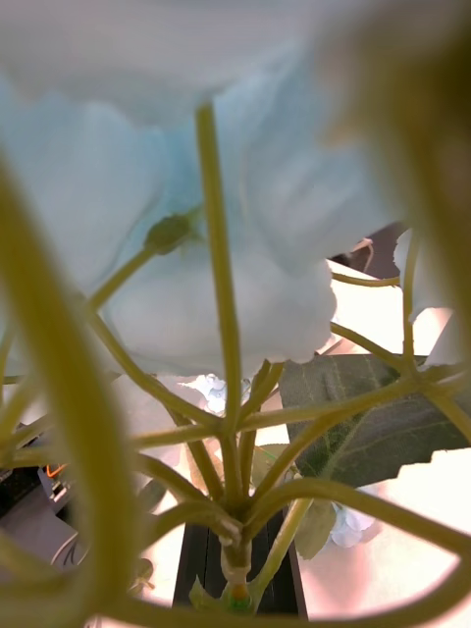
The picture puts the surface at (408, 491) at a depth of 463 mm.
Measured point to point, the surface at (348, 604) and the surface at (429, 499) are 146 mm apart.
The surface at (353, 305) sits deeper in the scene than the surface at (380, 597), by 405 mm.
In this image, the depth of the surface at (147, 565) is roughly 568 mm.
